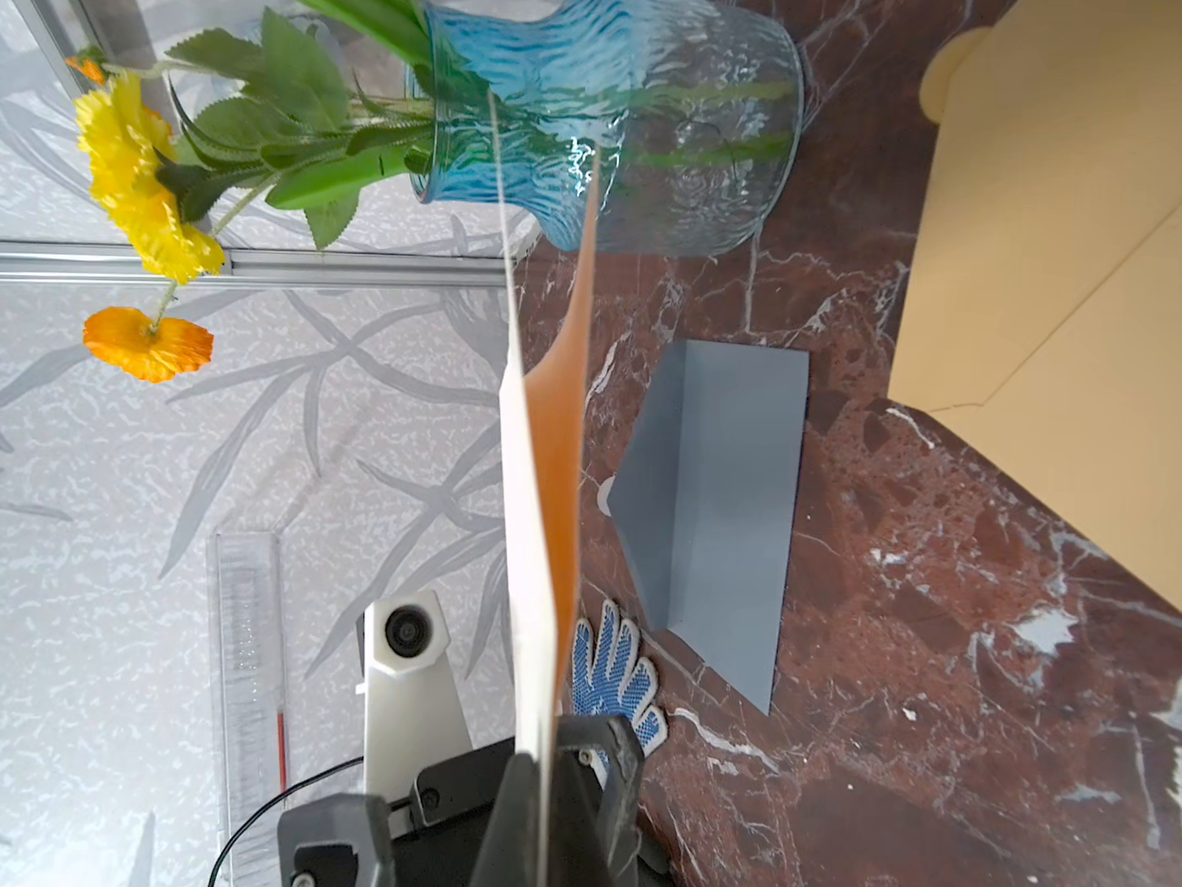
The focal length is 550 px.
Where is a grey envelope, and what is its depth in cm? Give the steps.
Location: (711, 513)
Edge pixels: (680, 637), (716, 342)
Apparent size = sqrt((716 - 680)^2 + (637 - 342)^2) = 297 px
Physical size: about 21.7 cm
Distance = focal length * physical size / apparent size = 550 * 21.7 / 297 = 40.2 cm
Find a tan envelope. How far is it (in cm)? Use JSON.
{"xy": [1124, 309], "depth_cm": 18.5}
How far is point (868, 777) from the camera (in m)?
0.29
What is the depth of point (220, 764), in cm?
62.2
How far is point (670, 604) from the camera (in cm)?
44.9
